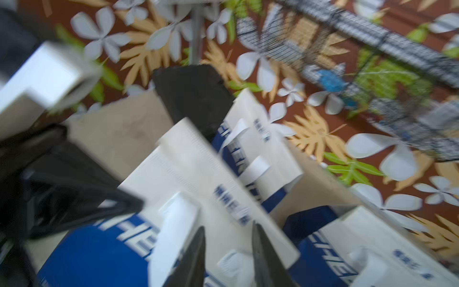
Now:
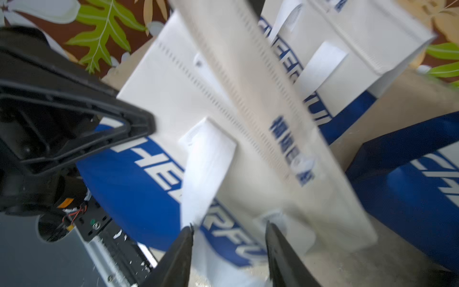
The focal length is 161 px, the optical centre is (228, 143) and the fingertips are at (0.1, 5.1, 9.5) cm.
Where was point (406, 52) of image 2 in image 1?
[295, 176]
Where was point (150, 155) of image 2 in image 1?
[134, 226]
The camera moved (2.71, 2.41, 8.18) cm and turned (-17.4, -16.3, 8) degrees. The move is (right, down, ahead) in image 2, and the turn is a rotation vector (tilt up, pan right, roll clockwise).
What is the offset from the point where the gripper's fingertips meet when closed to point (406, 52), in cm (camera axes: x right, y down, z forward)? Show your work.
Same point in image 1: (295, 176)
Lens distortion: small, but non-square pixels can throw off triangulation
Depth ≈ 12.0 cm
Right of the camera ≈ 13.3 cm
Down from the camera ≈ -6.3 cm
Offset = (right, down, depth) − fingertips = (13.3, -6.3, 12.0) − (0.1, 5.1, 9.5) = (13.2, -11.4, 2.5) cm
Between the fingers? no
